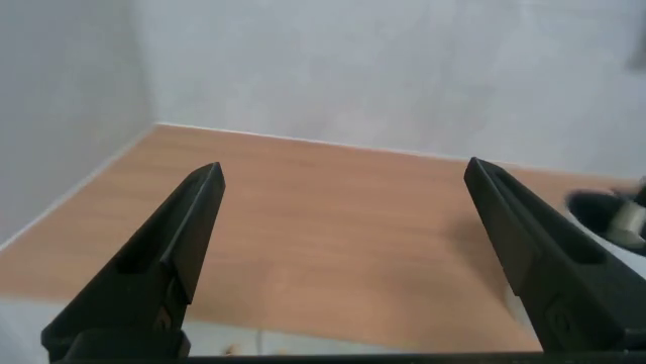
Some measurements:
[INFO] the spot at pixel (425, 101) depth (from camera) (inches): 35.0
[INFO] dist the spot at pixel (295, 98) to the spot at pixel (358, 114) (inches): 7.3
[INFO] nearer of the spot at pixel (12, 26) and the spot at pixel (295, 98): spot at pixel (12, 26)
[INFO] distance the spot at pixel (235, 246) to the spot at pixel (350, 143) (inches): 20.7
